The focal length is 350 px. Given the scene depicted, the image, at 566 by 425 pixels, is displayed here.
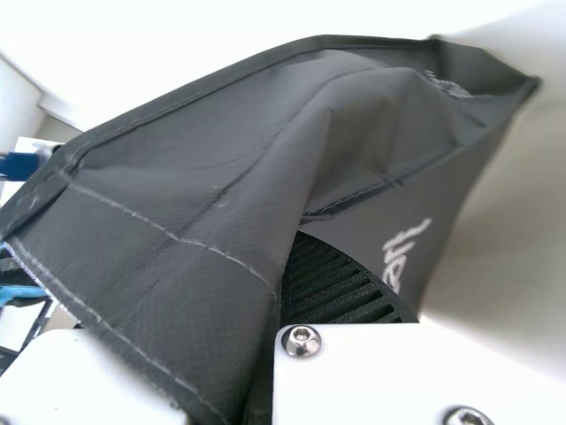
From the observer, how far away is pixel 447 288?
1.253ft

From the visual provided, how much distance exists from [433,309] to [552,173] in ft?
0.596

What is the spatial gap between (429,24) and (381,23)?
0.053 m

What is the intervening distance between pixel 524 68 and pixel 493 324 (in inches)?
9.59

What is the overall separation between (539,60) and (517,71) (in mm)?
20

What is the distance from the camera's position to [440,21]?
1.081 feet

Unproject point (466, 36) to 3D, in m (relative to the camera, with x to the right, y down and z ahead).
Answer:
(0.175, -0.167, 0.328)

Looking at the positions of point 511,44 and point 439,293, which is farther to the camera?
point 439,293

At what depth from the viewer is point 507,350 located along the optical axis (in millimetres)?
302

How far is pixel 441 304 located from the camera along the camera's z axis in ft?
1.240

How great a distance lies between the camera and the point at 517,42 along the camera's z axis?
0.311 metres

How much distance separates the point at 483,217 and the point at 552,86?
0.144 metres

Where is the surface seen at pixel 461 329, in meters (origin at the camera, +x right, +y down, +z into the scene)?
(0.178, 0.118, 0.346)

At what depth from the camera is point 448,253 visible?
40.1 centimetres

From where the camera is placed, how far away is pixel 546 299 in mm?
293

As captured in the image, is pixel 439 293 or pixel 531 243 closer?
pixel 531 243

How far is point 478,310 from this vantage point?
34.0cm

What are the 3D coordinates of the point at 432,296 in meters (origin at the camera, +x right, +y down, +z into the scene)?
(0.170, 0.096, 0.393)

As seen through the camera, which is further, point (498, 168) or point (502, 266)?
point (498, 168)

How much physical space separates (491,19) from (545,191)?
0.170m

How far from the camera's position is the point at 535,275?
0.309 m
